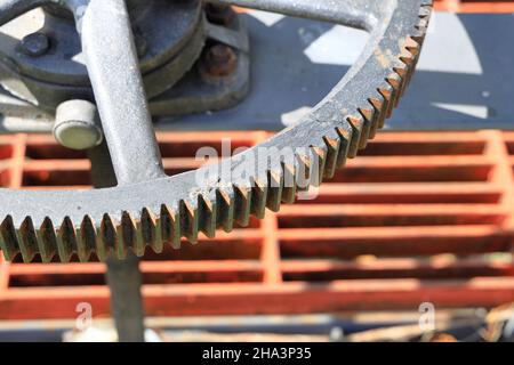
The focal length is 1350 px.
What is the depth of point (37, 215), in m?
0.883
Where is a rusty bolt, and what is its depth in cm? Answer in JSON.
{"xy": [219, 61], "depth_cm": 108.7}
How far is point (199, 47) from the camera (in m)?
1.077
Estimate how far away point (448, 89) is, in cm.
110.3
